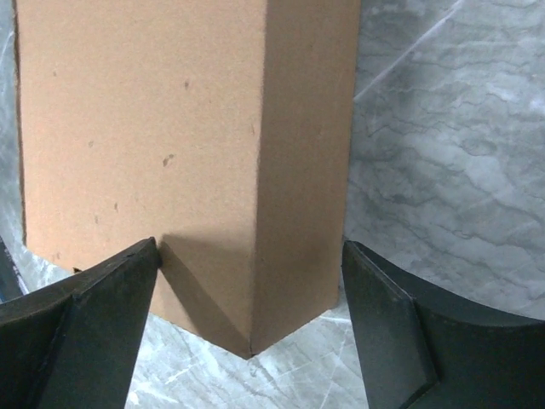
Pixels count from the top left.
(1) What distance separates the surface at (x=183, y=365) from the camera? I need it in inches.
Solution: about 9.7 inches
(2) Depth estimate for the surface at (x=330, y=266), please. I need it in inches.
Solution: about 6.3 inches
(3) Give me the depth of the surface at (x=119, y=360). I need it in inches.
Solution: about 4.2 inches
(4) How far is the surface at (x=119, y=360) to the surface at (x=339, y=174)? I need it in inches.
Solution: about 4.1 inches
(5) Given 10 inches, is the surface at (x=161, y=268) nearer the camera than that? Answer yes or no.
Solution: yes
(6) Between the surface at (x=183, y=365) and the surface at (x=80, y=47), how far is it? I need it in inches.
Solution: about 7.8 inches
